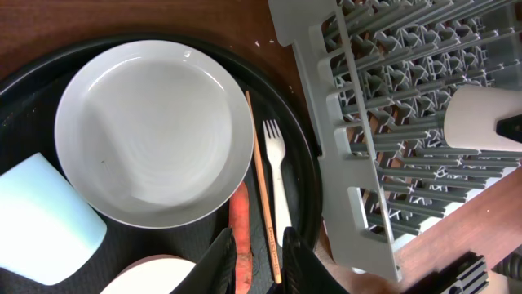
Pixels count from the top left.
In terms of the image's left and right, which way does the plate seen at (155, 127) go to reach the light blue cup?

left

in the photo, does the light blue cup have to go down or up to get to the plate seen at (155, 127)?

up

